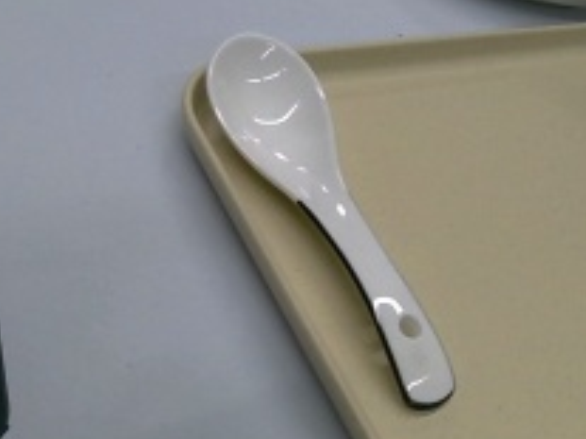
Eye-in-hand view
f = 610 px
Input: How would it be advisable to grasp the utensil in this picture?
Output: It should be gripped gently by its handle, as its surface appears smooth and may be slippery.
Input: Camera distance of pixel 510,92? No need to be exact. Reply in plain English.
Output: It's about 11 in away.
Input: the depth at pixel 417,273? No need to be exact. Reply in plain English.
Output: About 8 in.
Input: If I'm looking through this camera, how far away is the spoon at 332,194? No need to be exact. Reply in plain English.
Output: Roughly 7 in from the viewpoint.
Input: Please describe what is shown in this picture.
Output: A glossy white spoon with a dark edge along its handle lies near the corner of a beige tray on a pale grey-blue surface.
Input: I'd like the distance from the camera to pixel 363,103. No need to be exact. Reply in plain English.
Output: Around 10 in.
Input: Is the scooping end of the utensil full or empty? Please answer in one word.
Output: Empty
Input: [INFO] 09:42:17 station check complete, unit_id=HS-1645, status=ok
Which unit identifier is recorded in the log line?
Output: The recorded unit identifier is HS-1645.
